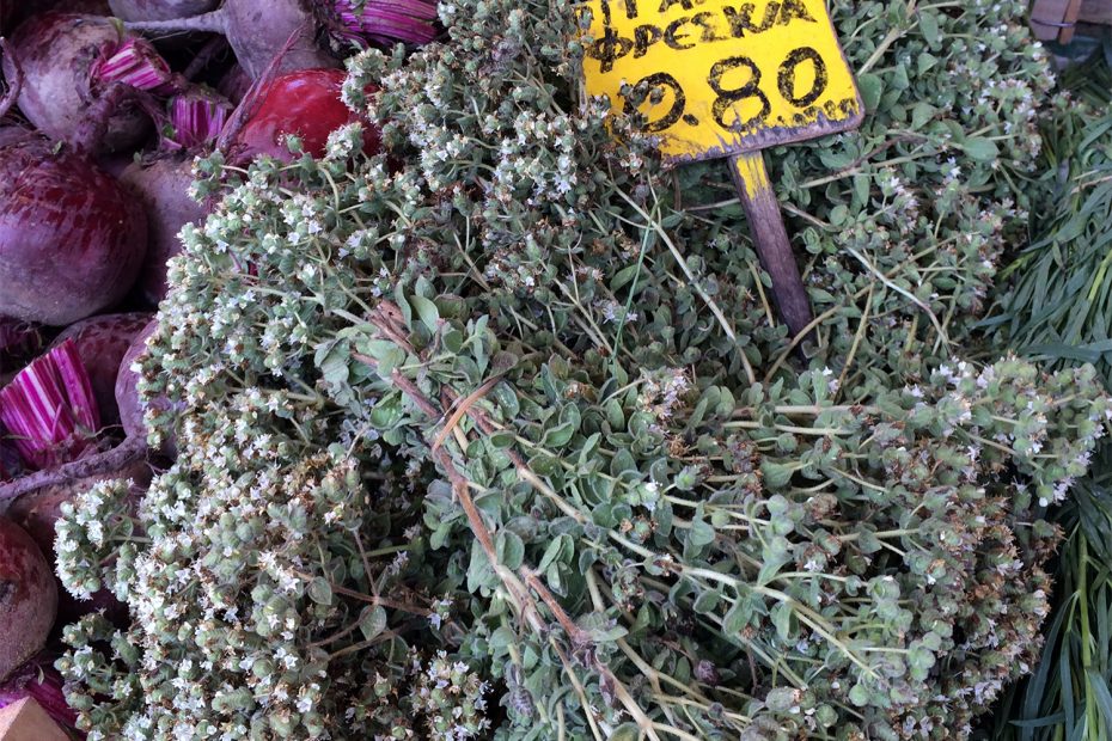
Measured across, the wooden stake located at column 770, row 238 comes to 1.7cm.
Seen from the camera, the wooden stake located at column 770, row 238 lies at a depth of 56.4cm.
